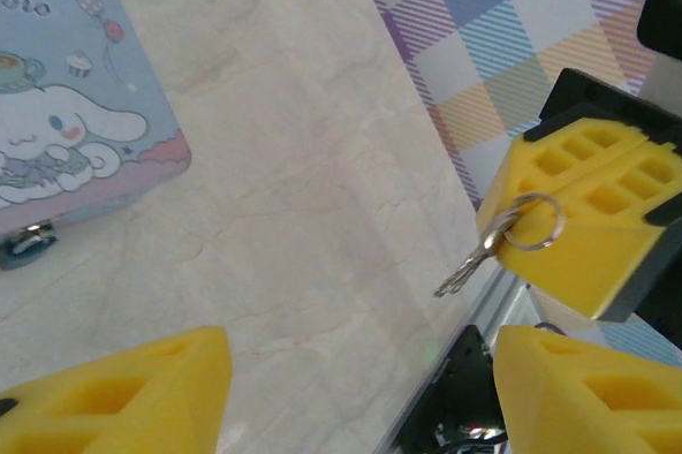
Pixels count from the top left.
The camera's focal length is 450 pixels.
The distance from the gripper fingertips to the padlock at (25, 244) is what? Measure in centimeters. A rough figure will do.
Answer: 23
Compute the left/right, up/down and forward/back components of the move to the pale blue cartoon box at (77, 97), in the hand frame. Measure in centimeters. A rough figure will do.
Answer: left: 15, up: 0 and forward: 17
